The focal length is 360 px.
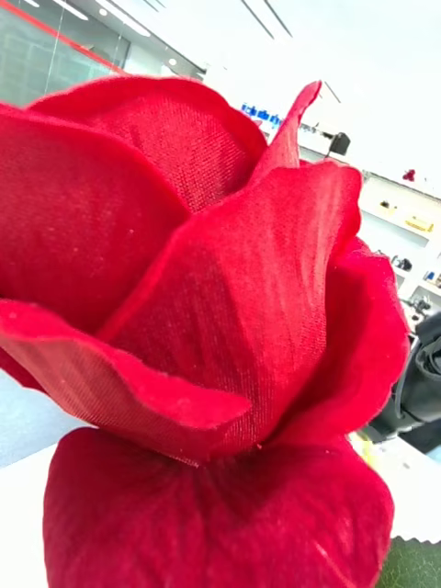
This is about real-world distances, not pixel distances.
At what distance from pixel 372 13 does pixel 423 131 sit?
1676 mm

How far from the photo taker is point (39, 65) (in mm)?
4642

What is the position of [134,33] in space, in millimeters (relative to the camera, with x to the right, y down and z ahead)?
(-1204, -3745, 5112)

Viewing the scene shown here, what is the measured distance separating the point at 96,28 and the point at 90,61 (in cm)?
41.0

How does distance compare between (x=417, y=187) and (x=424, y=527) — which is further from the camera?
(x=417, y=187)

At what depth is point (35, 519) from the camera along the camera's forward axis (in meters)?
0.44

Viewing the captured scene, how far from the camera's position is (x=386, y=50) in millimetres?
3859

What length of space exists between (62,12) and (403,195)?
499.1 centimetres

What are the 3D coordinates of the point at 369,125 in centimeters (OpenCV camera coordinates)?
(205.3, -229.3, 485.0)

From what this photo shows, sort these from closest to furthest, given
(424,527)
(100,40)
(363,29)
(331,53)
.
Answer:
(424,527)
(363,29)
(331,53)
(100,40)

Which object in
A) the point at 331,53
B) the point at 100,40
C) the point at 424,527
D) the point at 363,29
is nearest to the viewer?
the point at 424,527

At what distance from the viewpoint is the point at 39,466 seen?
504 mm

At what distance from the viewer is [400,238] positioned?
4.85m

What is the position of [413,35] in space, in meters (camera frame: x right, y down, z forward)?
(1.935, -2.568, 3.531)

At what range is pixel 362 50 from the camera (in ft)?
13.18

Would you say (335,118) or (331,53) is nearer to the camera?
(331,53)

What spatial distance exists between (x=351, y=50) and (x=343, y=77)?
0.51 m

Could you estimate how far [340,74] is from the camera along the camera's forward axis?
15.050 feet

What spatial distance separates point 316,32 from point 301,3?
1.260 feet

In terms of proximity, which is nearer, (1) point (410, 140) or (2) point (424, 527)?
(2) point (424, 527)

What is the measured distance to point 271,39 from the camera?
4.55m

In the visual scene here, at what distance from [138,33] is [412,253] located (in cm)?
494.1

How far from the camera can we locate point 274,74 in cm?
509.9
